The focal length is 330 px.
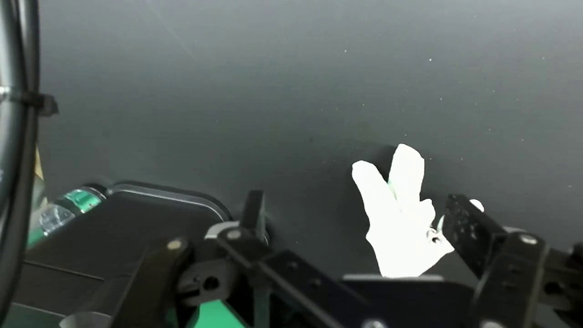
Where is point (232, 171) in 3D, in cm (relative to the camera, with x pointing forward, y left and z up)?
(61.4, 11.2, -1.0)

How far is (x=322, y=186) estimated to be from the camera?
587 mm

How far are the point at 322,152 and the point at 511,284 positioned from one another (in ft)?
1.58

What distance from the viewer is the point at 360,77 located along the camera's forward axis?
50.9cm

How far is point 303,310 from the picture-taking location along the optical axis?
0.08 metres

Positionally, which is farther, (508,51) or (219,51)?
(219,51)

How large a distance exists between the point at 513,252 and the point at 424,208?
31.5 cm

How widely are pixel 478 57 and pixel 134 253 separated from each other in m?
0.59

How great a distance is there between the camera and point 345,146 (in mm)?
553

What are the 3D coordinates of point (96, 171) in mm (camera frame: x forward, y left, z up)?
(677, 399, -12)

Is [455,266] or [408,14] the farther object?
[455,266]

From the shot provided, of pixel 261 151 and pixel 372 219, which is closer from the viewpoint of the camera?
pixel 372 219

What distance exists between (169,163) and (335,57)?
363 millimetres

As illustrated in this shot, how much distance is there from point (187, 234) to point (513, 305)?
0.57 m

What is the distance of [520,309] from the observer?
76mm

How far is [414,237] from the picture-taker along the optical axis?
0.40 metres

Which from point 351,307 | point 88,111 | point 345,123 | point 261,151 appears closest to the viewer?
point 351,307

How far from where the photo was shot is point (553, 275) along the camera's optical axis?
4.40 inches

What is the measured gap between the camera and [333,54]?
19.87 inches

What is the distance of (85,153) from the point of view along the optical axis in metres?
0.67

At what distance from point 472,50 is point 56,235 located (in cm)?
70.5

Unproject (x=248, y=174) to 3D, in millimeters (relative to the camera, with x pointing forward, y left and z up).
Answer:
(610, 82, -16)

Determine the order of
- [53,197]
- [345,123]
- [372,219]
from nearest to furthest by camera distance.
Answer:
1. [372,219]
2. [345,123]
3. [53,197]
